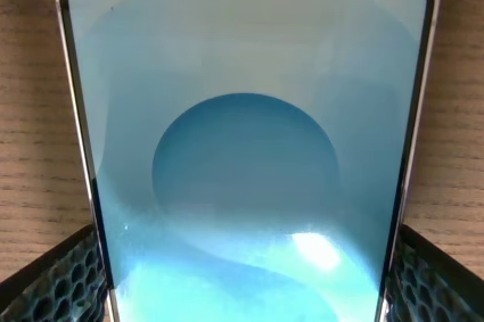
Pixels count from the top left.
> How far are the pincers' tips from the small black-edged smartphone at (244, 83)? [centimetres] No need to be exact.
Approx. 5 cm
